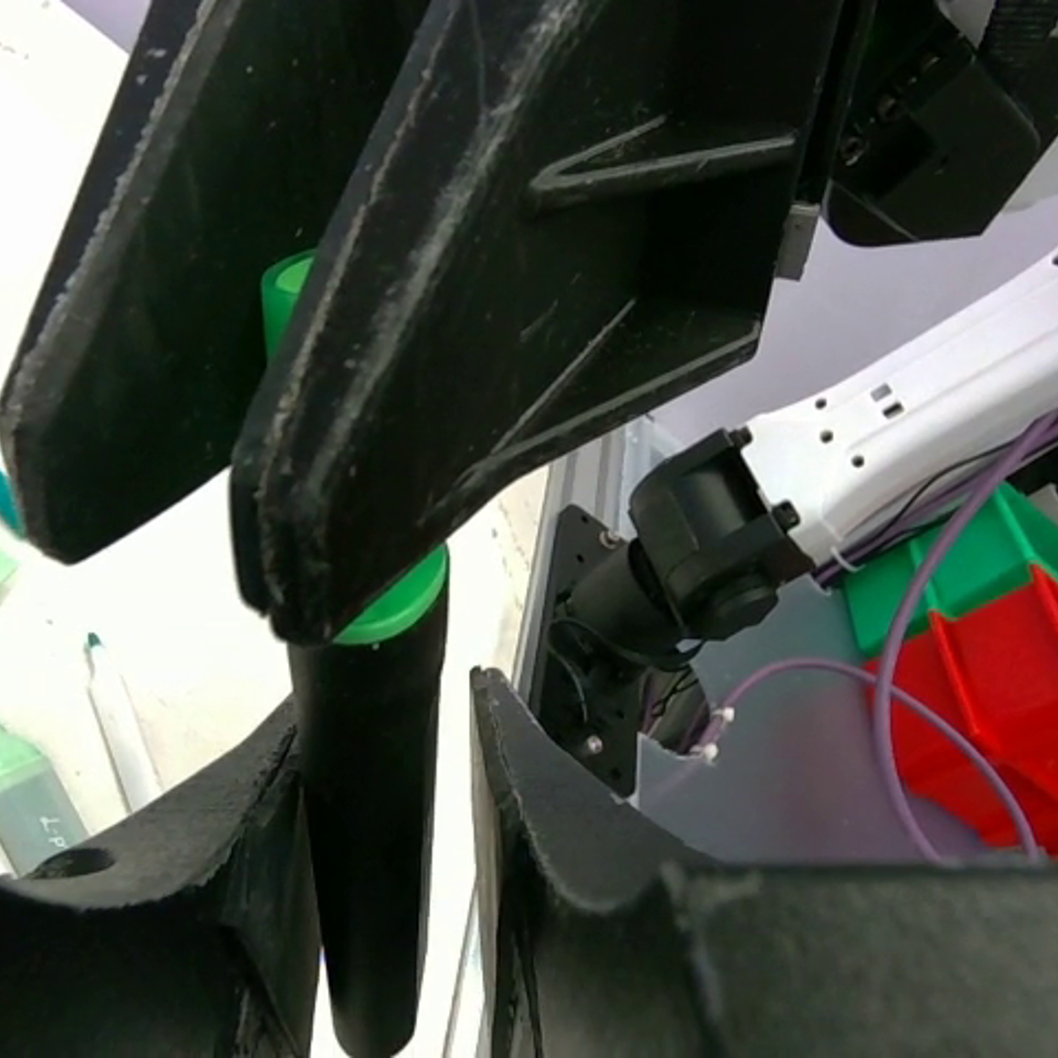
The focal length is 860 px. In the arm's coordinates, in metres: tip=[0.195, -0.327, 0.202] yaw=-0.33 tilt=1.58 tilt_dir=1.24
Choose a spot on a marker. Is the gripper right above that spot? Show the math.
Marker: pixel (131, 759)
Spot straight below the gripper: (86, 963)
Offset right in the image ≈ -0.003 m
Offset up in the image ≈ 0.069 m
Image right, in the arm's axes = (cos(yaw), sin(yaw)) = (cos(-0.33), sin(-0.33)) = (0.946, -0.324)
Image up, in the arm's axes = (-sin(yaw), cos(yaw)) = (0.324, 0.946)
Move = offset right × image right + offset up × image up = -0.003 × (0.946, -0.324) + 0.069 × (0.324, 0.946) = (0.020, 0.066) m
Goal = tip + move = (0.195, -0.327) + (0.020, 0.066) = (0.215, -0.261) m
Distance to move = √(0.020² + 0.066²) = 0.069 m
Lined up (within 0.02 m)? 0.069 ≥ 0.02, so no
